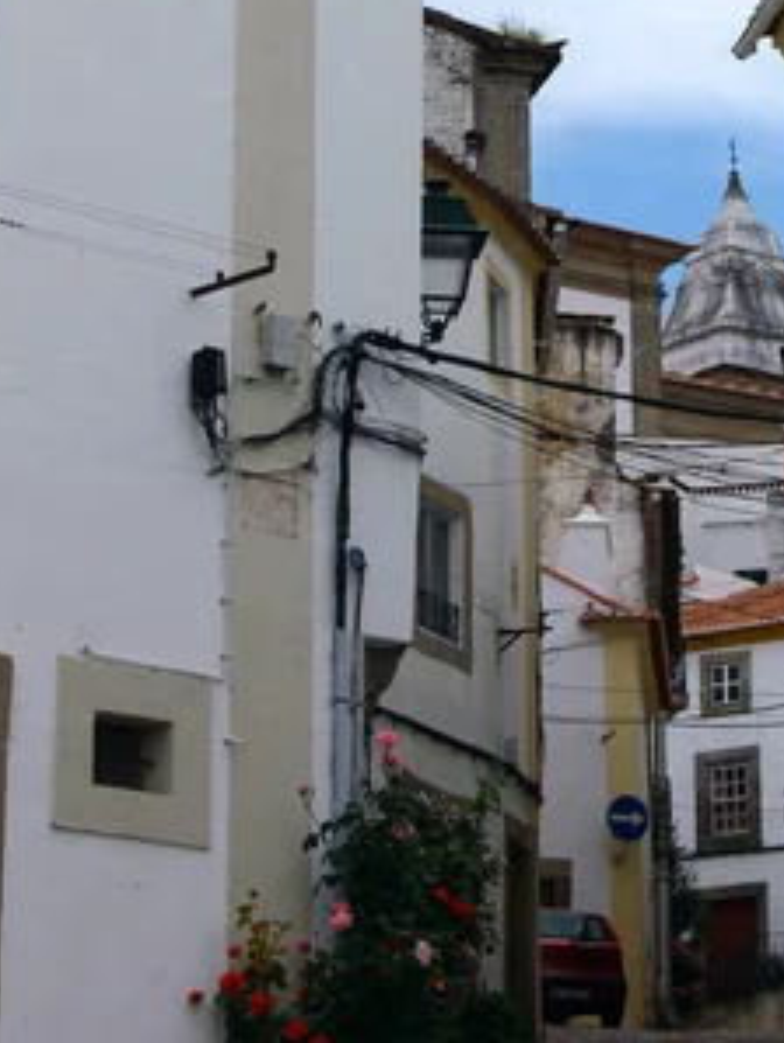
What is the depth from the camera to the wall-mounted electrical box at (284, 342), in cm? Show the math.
Edge pixels: (278, 312), (278, 376)
True span across the view ~ 34.0 cm
Span in pixels = 376 - 312 = 64 px
Focal length ~ 3920 px
Depth = focal length * true span / span in pixels = 3920 * 34.0 / 64 = 2082.5 cm
